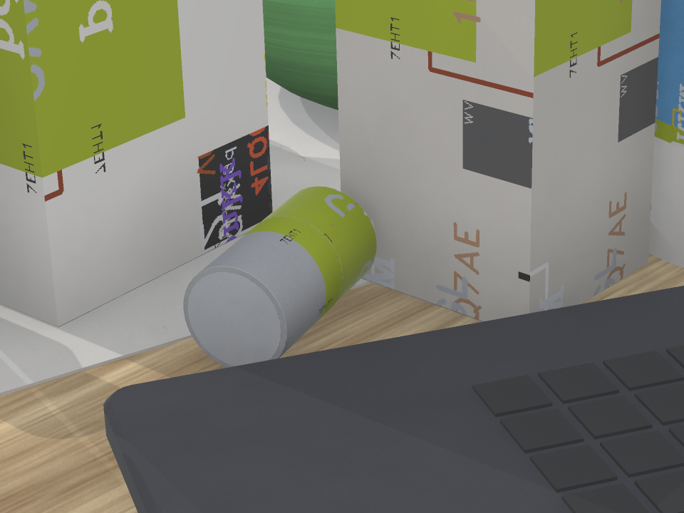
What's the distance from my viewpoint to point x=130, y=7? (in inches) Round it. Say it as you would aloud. Twenty-one inches
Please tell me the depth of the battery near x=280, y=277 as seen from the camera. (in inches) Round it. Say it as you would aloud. Twenty inches
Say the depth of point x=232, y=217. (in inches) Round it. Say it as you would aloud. Twenty-three inches
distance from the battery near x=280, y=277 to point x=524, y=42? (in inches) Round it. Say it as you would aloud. Four inches
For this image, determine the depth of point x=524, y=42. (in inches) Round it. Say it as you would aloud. Nineteen inches
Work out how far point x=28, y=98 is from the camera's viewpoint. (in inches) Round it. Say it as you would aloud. Twenty inches
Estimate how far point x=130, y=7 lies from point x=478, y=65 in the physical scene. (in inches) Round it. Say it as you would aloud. Four inches
